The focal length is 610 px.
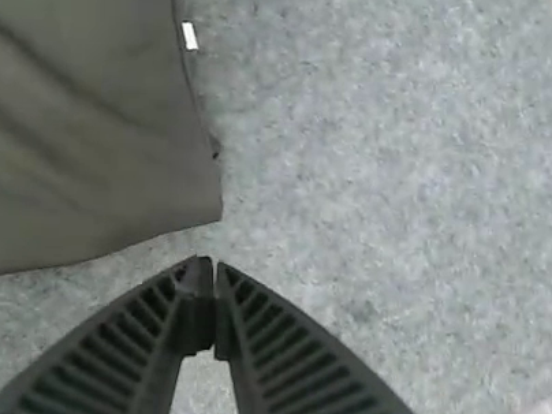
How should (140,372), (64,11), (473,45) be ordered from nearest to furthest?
(140,372), (64,11), (473,45)

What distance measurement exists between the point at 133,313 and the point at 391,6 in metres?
0.277

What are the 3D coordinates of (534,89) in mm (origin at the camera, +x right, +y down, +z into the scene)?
(153, -70, 368)

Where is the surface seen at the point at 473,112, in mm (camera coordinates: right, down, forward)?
(113, -54, 356)

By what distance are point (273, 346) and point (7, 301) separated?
219mm

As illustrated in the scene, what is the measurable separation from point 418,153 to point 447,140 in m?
0.020

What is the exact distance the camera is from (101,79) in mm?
274

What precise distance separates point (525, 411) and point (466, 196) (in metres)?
0.128

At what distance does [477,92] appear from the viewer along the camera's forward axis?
357 mm

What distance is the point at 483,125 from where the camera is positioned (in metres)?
0.358

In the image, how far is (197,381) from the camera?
313 mm

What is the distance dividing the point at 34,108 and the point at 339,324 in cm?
18.8

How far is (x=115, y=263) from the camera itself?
0.300m

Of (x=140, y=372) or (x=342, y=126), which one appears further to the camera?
(x=342, y=126)

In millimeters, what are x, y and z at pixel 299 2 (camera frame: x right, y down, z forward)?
(13, -110, 325)

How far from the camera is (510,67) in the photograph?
36.3 centimetres

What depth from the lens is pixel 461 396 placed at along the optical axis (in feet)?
1.159

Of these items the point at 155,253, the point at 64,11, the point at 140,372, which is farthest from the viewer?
the point at 155,253

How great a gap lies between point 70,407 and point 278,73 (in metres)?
0.256

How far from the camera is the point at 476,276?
1.170 ft

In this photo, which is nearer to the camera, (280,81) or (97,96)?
(97,96)

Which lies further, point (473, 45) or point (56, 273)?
point (473, 45)

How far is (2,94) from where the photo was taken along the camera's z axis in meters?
0.266
